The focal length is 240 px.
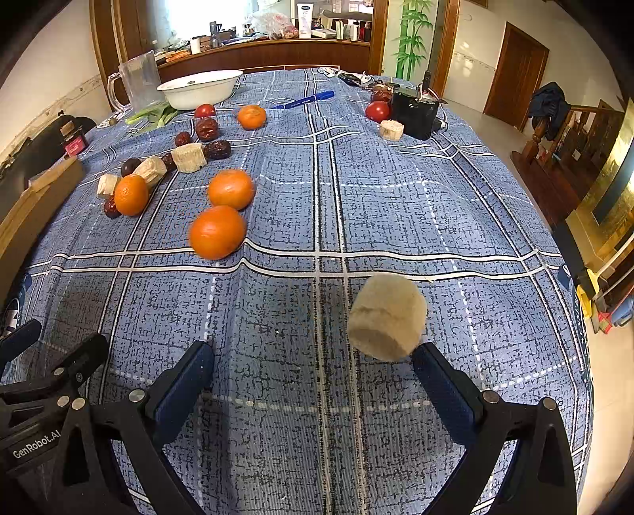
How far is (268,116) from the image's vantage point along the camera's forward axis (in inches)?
9.78

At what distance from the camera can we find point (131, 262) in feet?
0.464

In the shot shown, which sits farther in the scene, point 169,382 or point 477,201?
point 477,201

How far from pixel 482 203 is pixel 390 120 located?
153 mm

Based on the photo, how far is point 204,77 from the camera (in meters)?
0.316

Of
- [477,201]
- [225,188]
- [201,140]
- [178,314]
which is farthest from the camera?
[201,140]

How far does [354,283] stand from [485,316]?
8.3 centimetres

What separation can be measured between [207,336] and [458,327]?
0.136 m

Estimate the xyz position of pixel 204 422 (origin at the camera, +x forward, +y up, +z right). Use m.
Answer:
(0.090, -0.070, -0.051)

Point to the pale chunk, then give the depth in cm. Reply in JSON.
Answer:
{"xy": [388, 317], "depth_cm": 8.9}

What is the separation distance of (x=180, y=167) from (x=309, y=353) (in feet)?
0.674

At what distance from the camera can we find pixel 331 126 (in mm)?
218

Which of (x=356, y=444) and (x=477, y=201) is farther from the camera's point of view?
(x=477, y=201)

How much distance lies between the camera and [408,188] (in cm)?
17.3

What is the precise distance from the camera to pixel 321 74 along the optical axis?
0.394 m

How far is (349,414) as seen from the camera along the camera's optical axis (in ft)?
0.313

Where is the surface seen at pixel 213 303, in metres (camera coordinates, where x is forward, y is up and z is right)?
(0.126, -0.017, -0.055)

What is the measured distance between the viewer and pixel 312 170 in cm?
19.1

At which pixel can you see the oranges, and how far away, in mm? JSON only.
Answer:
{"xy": [217, 231], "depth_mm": 120}
